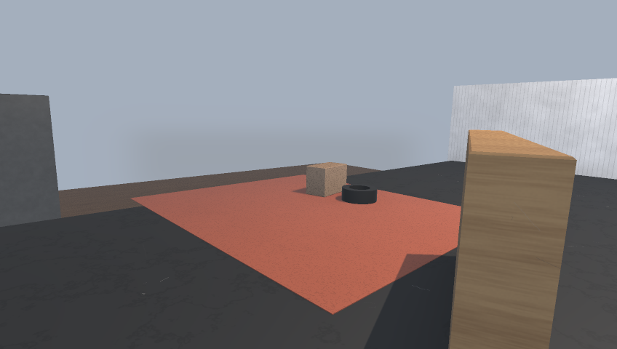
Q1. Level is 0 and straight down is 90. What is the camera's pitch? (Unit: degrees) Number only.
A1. 10

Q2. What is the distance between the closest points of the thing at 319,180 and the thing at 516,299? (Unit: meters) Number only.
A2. 0.246

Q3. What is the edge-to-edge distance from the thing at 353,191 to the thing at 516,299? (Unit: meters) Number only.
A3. 0.190

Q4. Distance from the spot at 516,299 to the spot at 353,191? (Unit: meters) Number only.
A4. 0.394

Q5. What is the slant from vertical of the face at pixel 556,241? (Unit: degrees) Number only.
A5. 0

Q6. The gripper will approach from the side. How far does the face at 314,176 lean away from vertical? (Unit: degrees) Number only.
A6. 0

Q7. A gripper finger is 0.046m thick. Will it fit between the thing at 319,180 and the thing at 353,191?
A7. No.

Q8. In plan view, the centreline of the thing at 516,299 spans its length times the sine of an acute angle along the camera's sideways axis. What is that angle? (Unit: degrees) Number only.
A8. 24

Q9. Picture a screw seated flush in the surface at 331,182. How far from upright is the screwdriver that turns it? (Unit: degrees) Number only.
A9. 90

